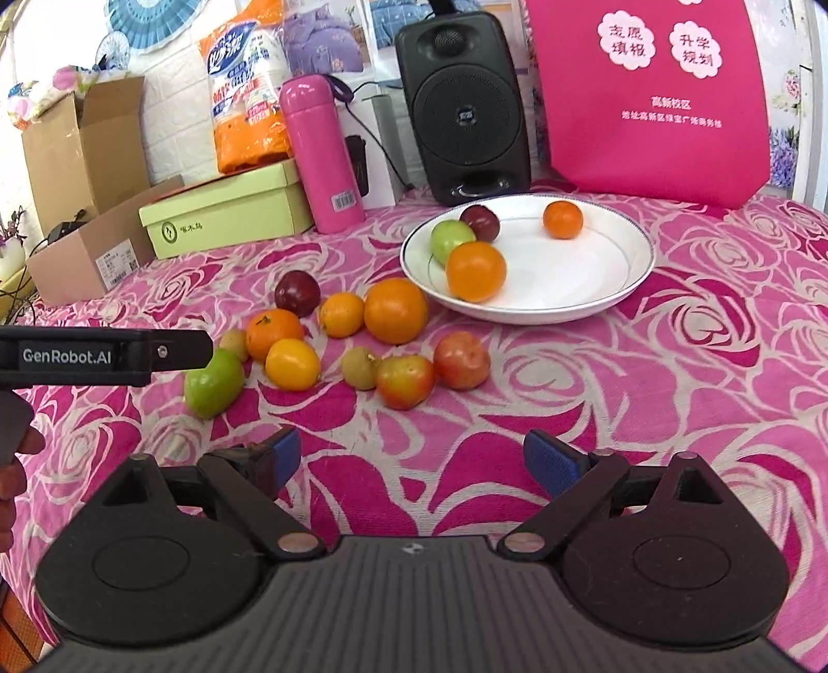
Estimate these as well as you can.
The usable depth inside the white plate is 25 millimetres.
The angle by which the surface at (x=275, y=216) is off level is 87°.
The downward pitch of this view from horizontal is 38°.
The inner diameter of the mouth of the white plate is 193 millimetres.
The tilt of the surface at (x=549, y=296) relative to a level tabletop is 1°.
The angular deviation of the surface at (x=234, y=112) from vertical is 17°.
